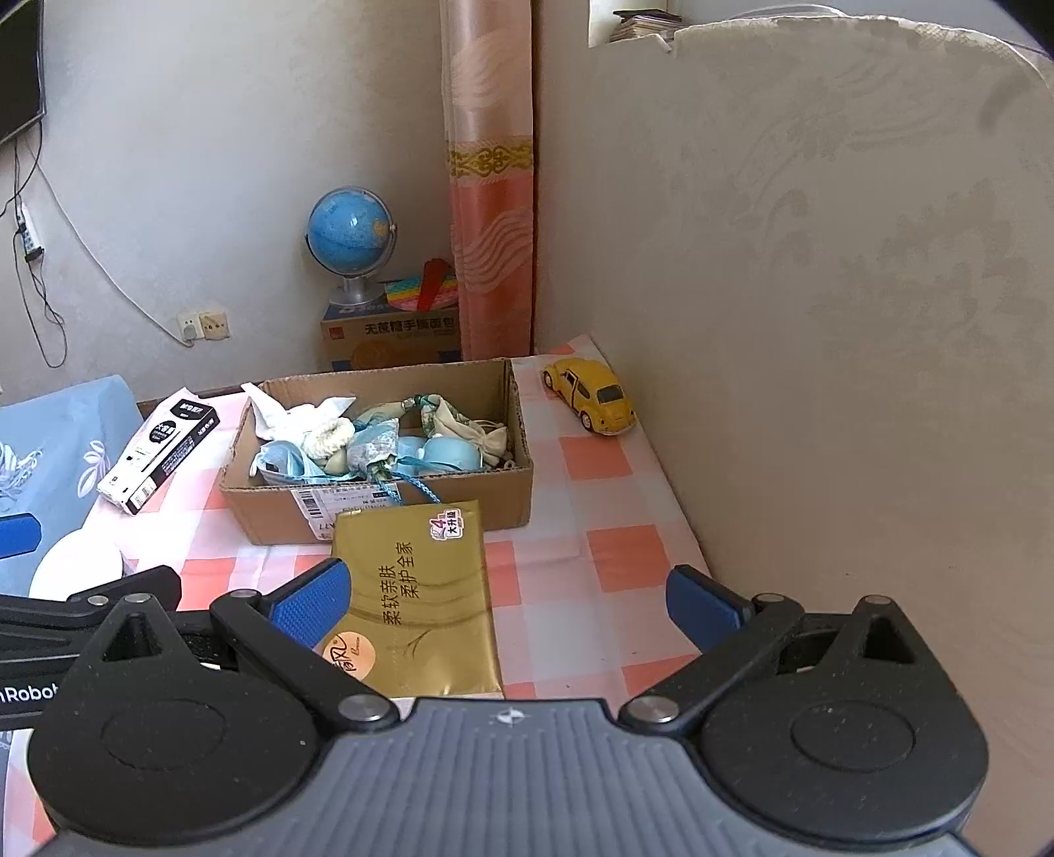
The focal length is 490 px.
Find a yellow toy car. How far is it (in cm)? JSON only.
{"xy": [587, 385], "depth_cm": 45.0}
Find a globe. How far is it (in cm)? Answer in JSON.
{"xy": [349, 224], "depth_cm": 95.6}
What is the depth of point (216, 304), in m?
1.189
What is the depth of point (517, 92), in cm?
66.3
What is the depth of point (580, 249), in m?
0.608
